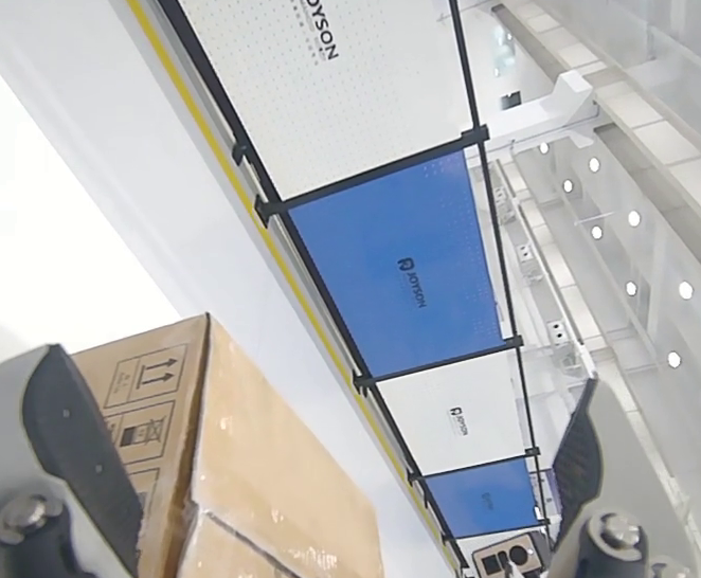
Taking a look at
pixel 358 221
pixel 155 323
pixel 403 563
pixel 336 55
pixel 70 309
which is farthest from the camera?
pixel 403 563

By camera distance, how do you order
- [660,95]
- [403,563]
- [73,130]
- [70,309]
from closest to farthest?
1. [70,309]
2. [73,130]
3. [403,563]
4. [660,95]

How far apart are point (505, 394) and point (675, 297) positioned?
4.316m

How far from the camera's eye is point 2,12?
1284 millimetres

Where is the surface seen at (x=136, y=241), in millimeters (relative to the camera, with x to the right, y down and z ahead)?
(-654, -145, 1549)

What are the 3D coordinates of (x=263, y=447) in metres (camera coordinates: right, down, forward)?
(-0.053, 0.097, 0.301)

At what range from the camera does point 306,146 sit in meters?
2.458

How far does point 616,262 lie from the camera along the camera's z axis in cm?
751.6

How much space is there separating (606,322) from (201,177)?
6689 mm

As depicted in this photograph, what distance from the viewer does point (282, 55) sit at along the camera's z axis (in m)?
2.214

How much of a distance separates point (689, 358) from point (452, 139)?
226.93 inches

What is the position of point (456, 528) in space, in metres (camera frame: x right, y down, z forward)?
(1.031, 2.287, 4.610)

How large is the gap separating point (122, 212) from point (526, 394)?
297.9 cm

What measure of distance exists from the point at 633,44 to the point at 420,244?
6.063 metres

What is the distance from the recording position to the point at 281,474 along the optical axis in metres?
0.315

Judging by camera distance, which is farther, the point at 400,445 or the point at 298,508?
the point at 400,445

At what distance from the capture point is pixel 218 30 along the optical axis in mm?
2150

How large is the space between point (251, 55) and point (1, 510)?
2390 mm

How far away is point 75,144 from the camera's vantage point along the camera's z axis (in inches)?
55.24

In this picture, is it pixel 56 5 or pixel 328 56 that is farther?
pixel 328 56

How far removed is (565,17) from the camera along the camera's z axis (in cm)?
812.2

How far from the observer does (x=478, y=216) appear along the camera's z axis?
2693mm

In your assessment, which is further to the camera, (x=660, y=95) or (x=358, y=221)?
(x=660, y=95)
